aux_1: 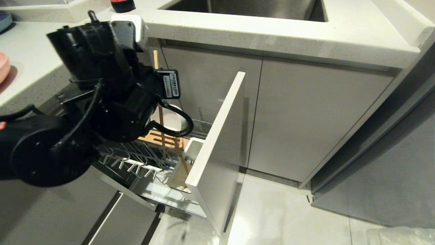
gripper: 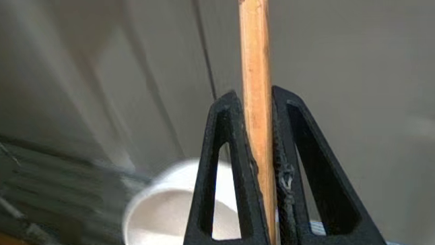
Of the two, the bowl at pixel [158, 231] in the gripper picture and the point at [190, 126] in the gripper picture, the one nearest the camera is the bowl at pixel [158, 231] in the gripper picture.
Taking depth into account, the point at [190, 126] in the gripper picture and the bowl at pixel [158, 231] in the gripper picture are 155 mm apart.
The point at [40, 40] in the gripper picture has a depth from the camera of 331 mm.
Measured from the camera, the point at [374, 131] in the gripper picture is 391 mm away.
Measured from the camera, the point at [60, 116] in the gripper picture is 407 mm away.
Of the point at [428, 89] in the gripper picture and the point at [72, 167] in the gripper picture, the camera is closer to the point at [428, 89] in the gripper picture.
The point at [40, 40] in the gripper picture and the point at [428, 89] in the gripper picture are 293 mm apart.
